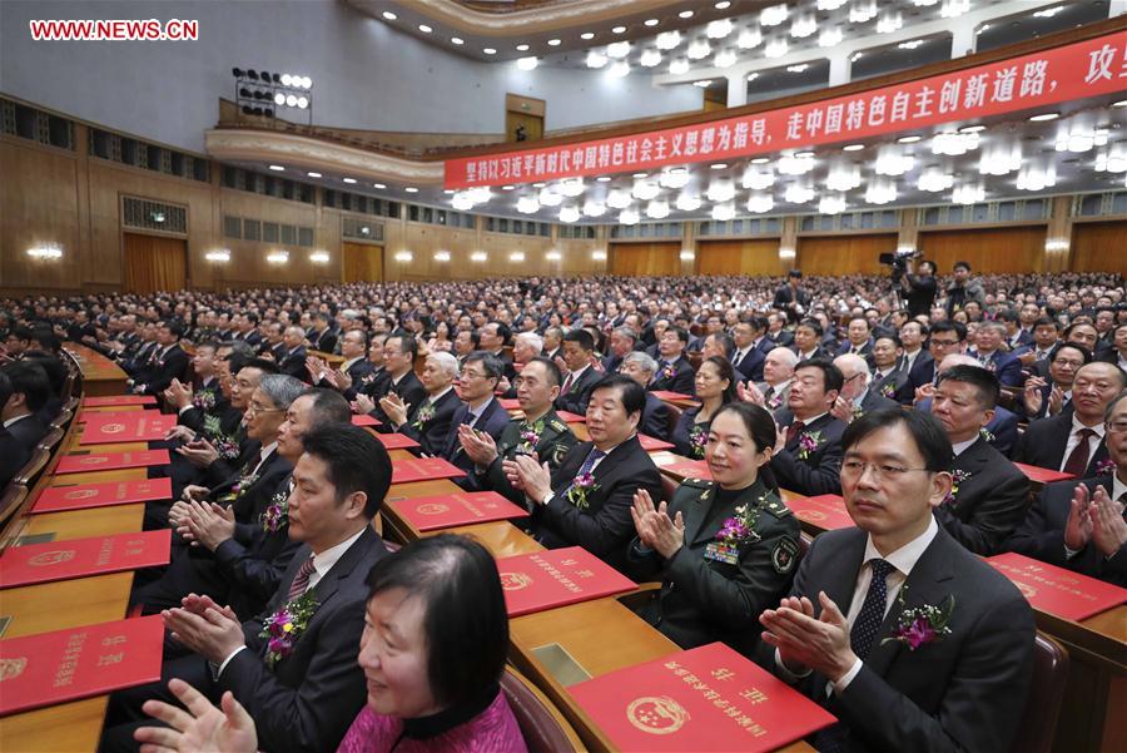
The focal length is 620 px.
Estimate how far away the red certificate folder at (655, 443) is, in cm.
366.0
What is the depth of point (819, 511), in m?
2.553
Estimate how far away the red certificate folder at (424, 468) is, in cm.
304.9
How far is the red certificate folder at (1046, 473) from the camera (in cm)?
291.4
